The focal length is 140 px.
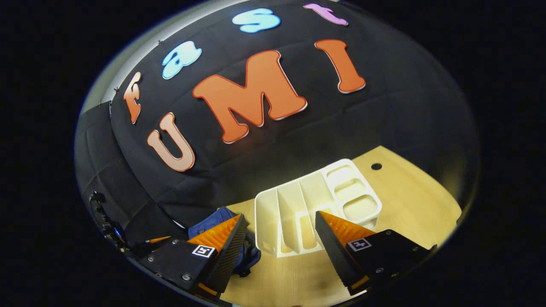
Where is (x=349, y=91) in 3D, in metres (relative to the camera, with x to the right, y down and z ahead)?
(0.325, -0.321, 0.460)

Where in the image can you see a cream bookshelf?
(307, 204)

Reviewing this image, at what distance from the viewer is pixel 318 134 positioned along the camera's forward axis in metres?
0.566

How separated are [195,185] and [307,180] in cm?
55.4

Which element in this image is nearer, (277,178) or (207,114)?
(207,114)

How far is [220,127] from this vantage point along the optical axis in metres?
0.502

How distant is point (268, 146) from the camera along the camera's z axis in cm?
57.0

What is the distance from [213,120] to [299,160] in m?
0.423

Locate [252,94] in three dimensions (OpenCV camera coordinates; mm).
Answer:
(-77, -261, 457)

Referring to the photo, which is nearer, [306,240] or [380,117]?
[306,240]

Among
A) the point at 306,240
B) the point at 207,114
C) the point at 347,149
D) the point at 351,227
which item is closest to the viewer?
the point at 351,227

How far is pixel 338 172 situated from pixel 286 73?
0.440m

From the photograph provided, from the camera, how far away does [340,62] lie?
392 mm

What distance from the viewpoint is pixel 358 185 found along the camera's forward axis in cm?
31.5

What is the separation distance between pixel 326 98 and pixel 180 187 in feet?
2.808

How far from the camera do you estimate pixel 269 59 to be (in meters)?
0.394

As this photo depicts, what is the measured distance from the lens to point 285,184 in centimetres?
45.7

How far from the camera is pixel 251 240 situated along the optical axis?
0.442 meters

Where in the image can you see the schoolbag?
(209, 218)
